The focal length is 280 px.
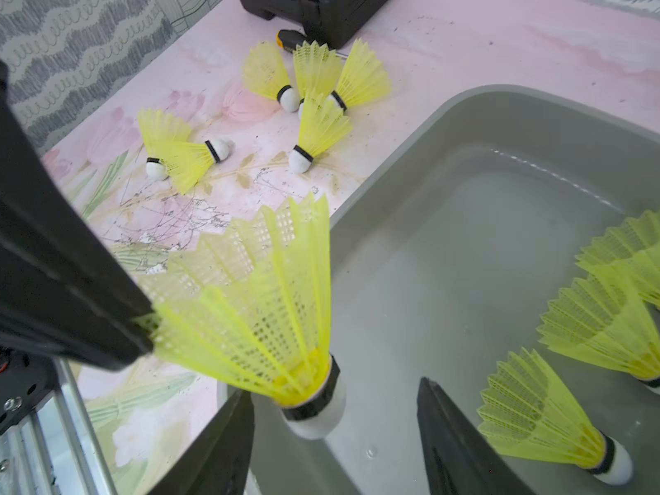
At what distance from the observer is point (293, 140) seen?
1.153ft

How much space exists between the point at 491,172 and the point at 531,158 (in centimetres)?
3.5

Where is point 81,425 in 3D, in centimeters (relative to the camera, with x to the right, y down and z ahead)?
(-24.6, 16.4, 28.0)

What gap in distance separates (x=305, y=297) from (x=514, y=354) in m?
0.198

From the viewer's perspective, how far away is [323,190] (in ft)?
1.033

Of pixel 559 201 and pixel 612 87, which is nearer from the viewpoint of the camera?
pixel 559 201

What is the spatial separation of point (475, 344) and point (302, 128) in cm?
26.2

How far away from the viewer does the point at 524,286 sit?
232mm

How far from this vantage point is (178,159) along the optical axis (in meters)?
0.346

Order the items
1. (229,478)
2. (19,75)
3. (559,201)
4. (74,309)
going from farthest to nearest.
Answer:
(19,75) > (559,201) > (229,478) > (74,309)

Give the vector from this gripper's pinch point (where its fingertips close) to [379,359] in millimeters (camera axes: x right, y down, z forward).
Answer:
(40, 41, 142)

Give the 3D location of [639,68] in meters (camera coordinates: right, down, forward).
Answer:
(0.325, -0.175, 0.281)

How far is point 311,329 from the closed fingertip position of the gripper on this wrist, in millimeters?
29

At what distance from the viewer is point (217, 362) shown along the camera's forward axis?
7.5 centimetres

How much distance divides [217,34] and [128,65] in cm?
18.3

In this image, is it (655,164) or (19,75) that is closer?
(655,164)

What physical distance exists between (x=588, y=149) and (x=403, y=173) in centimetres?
15.0

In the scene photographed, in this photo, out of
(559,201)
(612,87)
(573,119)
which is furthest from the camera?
(612,87)

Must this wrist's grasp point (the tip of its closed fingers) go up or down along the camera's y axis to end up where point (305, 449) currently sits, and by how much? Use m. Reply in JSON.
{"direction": "down", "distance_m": 0.100}

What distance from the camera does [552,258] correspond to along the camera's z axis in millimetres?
234

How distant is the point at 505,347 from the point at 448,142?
7.06 inches

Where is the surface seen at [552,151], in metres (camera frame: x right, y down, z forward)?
(0.200, -0.081, 0.244)

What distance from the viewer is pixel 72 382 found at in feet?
0.980

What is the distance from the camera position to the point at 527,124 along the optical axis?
0.243 metres

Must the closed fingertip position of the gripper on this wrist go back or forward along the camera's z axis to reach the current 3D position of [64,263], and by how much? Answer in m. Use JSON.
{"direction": "back", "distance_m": 0.041}

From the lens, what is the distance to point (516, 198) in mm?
259
